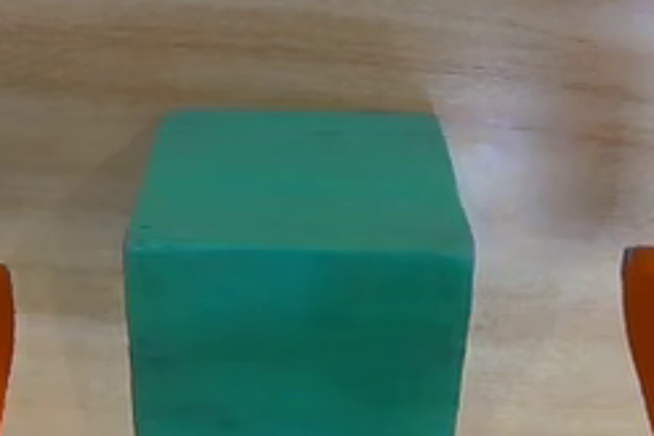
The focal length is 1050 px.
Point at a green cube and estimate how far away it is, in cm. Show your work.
Location: (301, 253)
Edge pixels: (130, 305), (470, 313)
Apparent span = sqrt((470 - 130)^2 + (313 - 305)^2) = 340 px
Real span ≈ 3.9 cm
Depth = focal length * real span / apparent span = 1050 * 3.9 / 340 = 12.0 cm
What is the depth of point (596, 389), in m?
0.175
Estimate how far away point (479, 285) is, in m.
0.166
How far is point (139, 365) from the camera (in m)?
0.126
